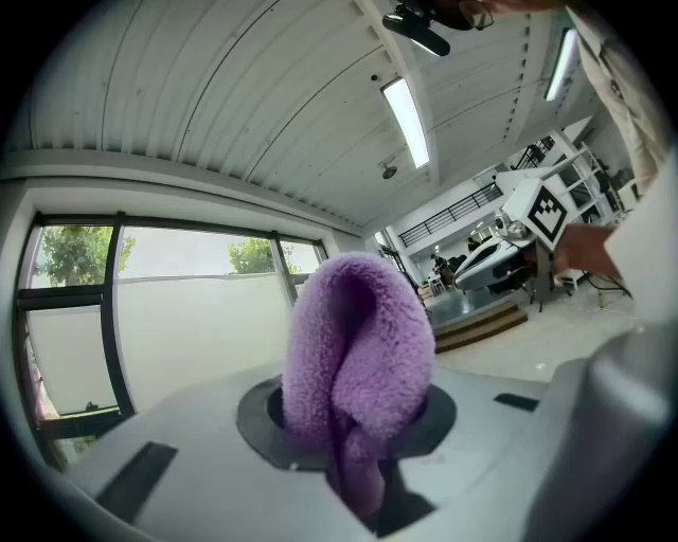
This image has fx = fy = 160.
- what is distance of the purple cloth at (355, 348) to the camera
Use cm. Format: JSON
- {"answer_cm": 6.4}
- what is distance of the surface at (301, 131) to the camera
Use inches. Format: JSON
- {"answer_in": 46.8}
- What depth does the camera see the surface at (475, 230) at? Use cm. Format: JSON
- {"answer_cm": 456.1}
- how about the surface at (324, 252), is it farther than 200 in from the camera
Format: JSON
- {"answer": false}
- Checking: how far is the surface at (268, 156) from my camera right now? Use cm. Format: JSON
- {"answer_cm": 130.4}
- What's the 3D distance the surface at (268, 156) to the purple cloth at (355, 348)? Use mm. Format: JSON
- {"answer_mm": 1861}
